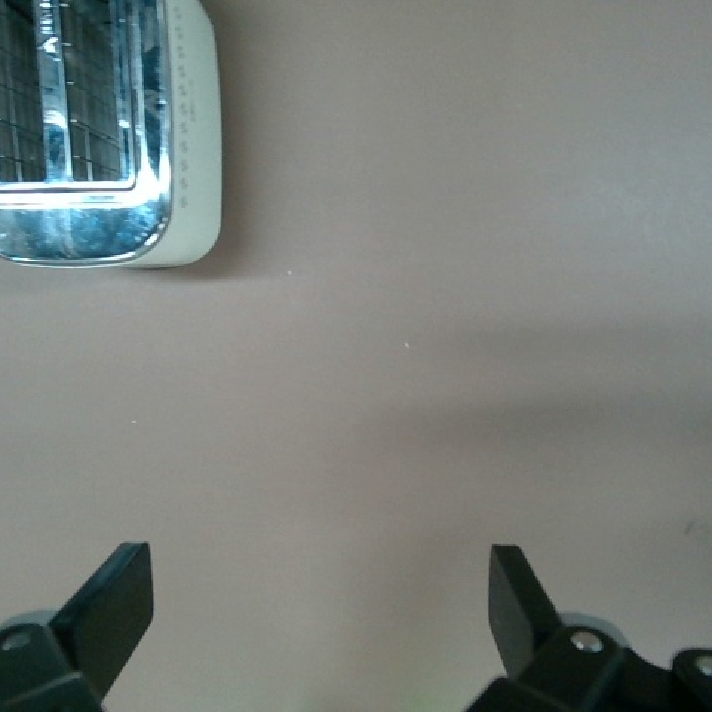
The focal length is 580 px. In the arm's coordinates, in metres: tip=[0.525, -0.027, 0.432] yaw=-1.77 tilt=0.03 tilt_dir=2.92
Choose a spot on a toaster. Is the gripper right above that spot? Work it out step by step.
Toaster: at (82, 103)
Spot straight below the gripper: (347, 372)
Gap right in the image ≈ -0.185 m
Gap up in the image ≈ 0.222 m
Image right, in the arm's axes = (cos(yaw), sin(yaw)) = (cos(-1.77), sin(-1.77)) = (-0.198, -0.980)
Image up, in the arm's axes = (-sin(yaw), cos(yaw)) = (0.980, -0.198)
Move = gap right * image right + gap up * image up = -0.185 * (-0.198, -0.980) + 0.222 * (0.980, -0.198) = (0.254, 0.137) m
Goal = tip + move = (0.525, -0.027) + (0.254, 0.137) = (0.779, 0.110) m
Distance to move = sqrt(0.254^2 + 0.137^2) = 0.289 m
Lined up (within 0.02 m)? 0.289 >= 0.02, so no
